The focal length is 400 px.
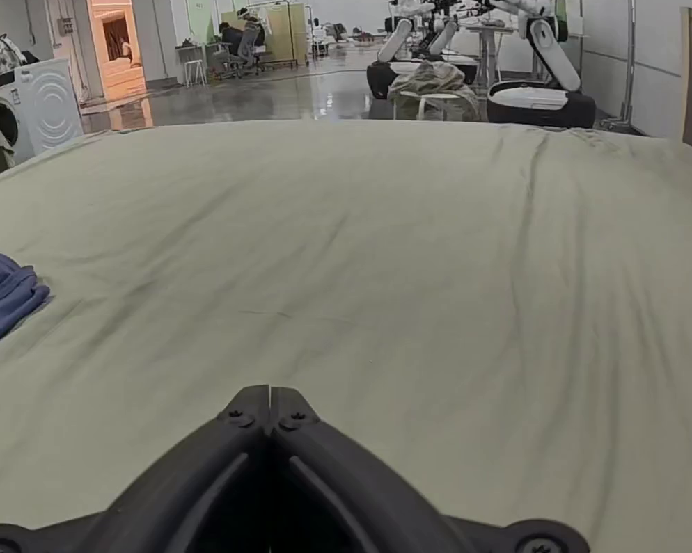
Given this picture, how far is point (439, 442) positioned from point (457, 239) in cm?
26.2

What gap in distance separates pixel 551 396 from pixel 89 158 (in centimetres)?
105.6

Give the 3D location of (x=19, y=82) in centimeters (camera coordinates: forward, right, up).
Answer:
(173.2, -207.7, 123.3)

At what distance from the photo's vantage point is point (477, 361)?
295 millimetres

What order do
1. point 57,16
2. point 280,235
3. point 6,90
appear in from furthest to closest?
point 57,16, point 6,90, point 280,235

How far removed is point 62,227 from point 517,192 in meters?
0.694

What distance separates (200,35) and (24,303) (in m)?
8.231

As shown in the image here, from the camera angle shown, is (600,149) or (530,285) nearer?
(530,285)

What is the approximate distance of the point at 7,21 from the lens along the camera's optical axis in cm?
430.8

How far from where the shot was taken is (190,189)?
0.601 metres

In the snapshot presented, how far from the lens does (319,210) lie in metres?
0.517

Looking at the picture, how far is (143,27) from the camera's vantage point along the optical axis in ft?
18.675

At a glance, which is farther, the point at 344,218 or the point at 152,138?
the point at 152,138

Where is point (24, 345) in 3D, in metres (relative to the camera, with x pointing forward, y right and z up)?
(0.282, -0.291, -0.075)

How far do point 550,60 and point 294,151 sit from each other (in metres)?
2.204

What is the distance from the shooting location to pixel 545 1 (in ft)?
5.733

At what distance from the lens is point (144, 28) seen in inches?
224.75

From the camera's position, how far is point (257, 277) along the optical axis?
38.9 centimetres

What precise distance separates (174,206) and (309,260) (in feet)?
0.875

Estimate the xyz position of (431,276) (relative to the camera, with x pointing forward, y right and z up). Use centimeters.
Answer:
(38.9, 8.4, -0.1)

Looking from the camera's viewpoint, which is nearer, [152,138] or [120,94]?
[152,138]

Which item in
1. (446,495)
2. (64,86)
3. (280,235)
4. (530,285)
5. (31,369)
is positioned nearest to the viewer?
(446,495)

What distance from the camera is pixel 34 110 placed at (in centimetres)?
191.5
